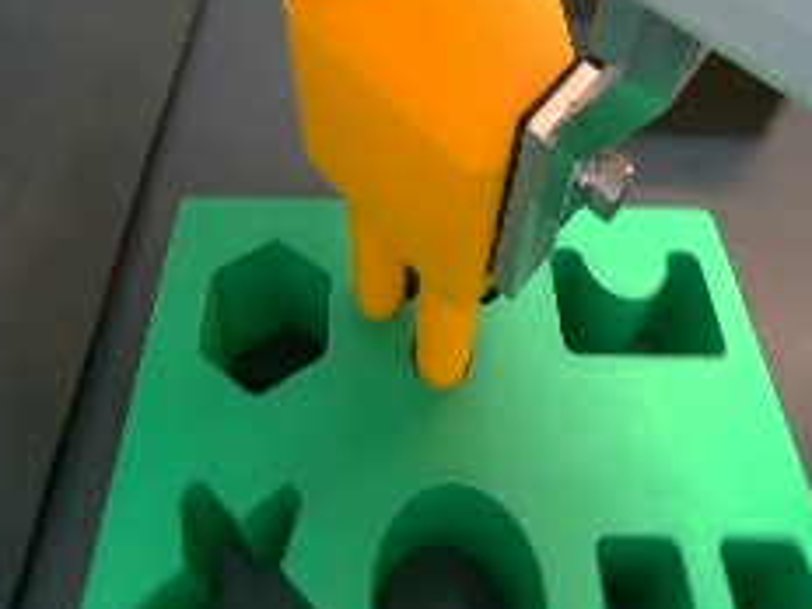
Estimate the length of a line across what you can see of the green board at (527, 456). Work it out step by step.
Actual size ≈ 22.8 cm
Opposite edges: (120, 456), (796, 456)
Apparent size = 796 - 120 = 676 px
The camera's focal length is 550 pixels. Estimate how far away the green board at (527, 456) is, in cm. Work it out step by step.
Distance = focal length * actual size / apparent size = 550 * 22.8 / 676 = 18.6 cm
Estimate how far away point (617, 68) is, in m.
0.094
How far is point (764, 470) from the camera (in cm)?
18.2
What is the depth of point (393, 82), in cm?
11.9
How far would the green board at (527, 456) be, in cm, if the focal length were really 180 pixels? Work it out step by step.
Distance = focal length * actual size / apparent size = 180 * 22.8 / 676 = 6.1 cm
